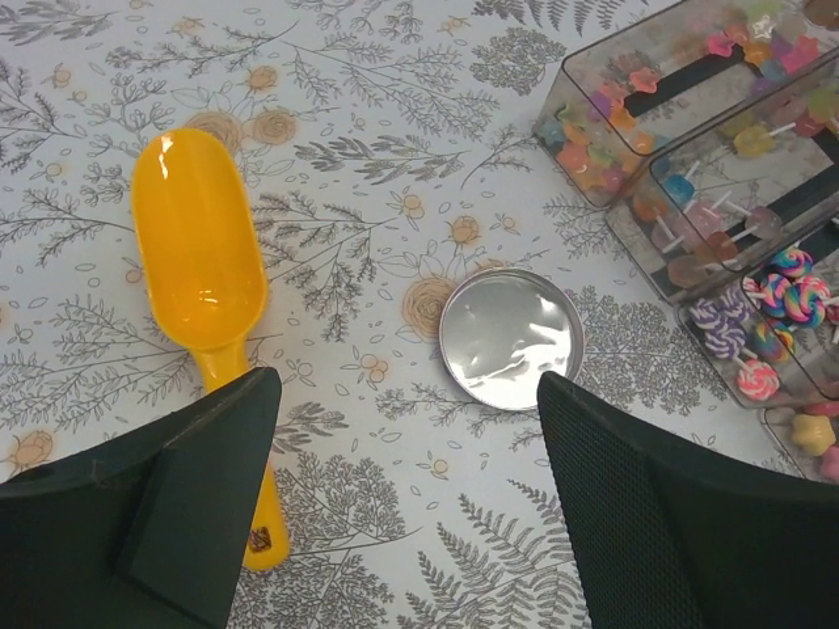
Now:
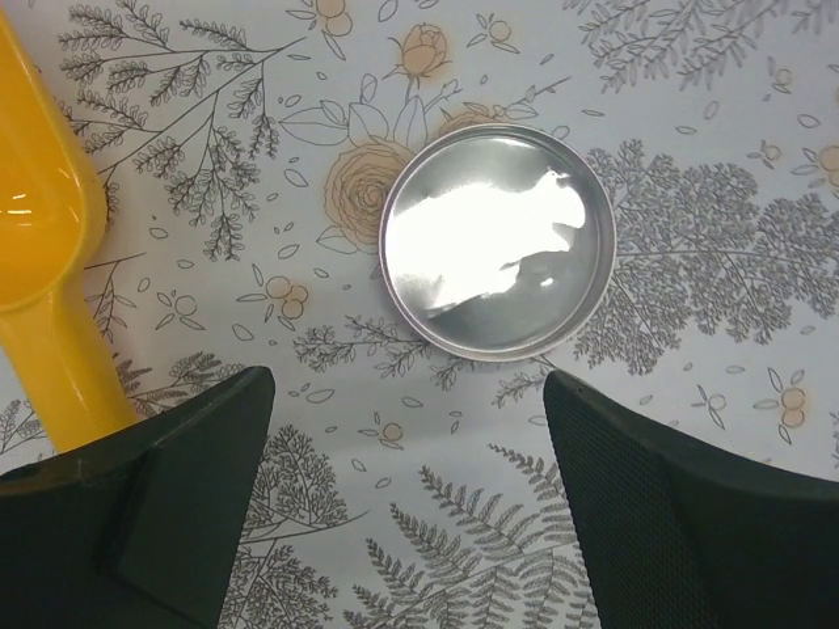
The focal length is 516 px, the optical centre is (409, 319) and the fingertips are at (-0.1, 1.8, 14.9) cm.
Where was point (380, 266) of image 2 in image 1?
[438, 348]
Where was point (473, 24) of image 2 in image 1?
[493, 218]
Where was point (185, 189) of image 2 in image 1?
[314, 296]
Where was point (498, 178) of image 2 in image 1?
[511, 300]
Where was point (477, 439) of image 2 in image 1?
[499, 475]
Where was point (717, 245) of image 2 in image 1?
[647, 350]
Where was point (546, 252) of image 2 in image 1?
[541, 345]
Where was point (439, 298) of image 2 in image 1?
[474, 371]
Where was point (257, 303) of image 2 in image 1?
[353, 370]
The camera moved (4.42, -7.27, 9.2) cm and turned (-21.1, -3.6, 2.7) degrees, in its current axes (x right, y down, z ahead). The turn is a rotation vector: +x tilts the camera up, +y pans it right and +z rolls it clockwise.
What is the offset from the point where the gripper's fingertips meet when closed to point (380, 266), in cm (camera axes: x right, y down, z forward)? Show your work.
In image 1: (438, 348)
Lens distortion: small
Without the rotation = (438, 348) rotated by (21.1, 3.6, -2.7) degrees = (470, 150)
Disparity in y = 150 - 266 = -116 px
Pixels from centre = 150 - 319 = -169 px
Depth = (focal length * move down - pixels from centre * move ahead) / disparity = (516 * (-7.27) - (-169) * 9.2) / (-116) = (-3751.32 - (-1554.8)) / (-116) = -2196.52 / (-116) = 18.9 cm
Right of the camera = (x - centre x) * depth / focal length = (380 - 409) * 18.9 / 516 = -1.1 cm
Down from the camera = (y - centre y) * depth / focal length = (266 - 319) * 18.9 / 516 = -1.9 cm
Offset = (right, down, depth) - fingertips = (-1.1, -1.9, 18.9) - (-0.1, 1.8, 14.9) = (-1.0, -3.7, 4.0) cm
Would the fingertips close on that exact spot? no
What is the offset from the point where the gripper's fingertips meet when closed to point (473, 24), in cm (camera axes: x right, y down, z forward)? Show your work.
In image 1: (493, 218)
Lens distortion: small
Without the rotation = (493, 218) rotated by (21.1, 3.6, -2.7) degrees = (533, -15)
Disparity in x = 533 - 473 = 60 px
Pixels from centre = 533 - 409 = 124 px
Depth = (focal length * move right - pixels from centre * move ahead) / disparity = (516 * 4.42 - 124 * 9.2) / 60 = (2280.72 - 1140.8) / 60 = 1139.92 / 60 = 19.0 cm
Right of the camera = (x - centre x) * depth / focal length = (473 - 409) * 19.0 / 516 = 2.4 cm
Down from the camera = (y - centre y) * depth / focal length = (24 - 319) * 19.0 / 516 = -10.9 cm
Offset = (right, down, depth) - fingertips = (2.4, -10.9, 19.0) - (-0.1, 1.8, 14.9) = (2.5, -12.7, 4.1) cm
Would the fingertips close on that exact spot? no
